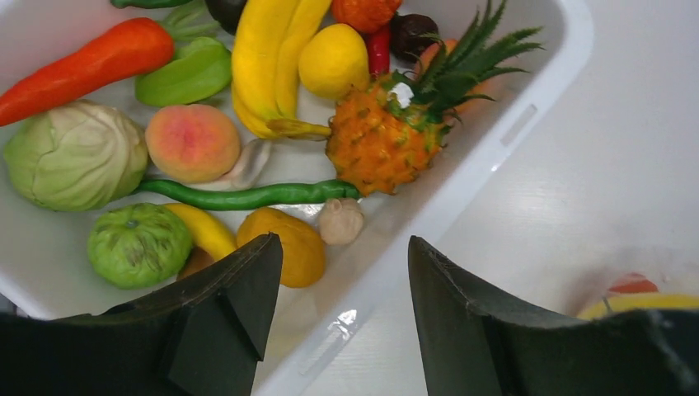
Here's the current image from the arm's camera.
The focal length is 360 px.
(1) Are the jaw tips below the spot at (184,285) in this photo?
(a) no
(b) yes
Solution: (a)
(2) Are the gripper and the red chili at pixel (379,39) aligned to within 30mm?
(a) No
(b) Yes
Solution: (a)
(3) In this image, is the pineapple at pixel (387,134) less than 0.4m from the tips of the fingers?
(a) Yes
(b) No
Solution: (a)
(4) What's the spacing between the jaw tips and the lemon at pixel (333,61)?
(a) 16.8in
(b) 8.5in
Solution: (b)
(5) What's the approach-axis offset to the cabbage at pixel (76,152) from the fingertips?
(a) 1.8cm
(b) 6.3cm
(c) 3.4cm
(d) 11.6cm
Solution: (d)
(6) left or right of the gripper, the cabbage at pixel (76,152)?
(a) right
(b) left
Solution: (b)
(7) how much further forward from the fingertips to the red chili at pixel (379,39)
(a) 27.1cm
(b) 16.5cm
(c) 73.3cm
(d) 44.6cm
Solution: (a)
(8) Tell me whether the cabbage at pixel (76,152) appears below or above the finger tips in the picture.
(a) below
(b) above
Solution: (b)
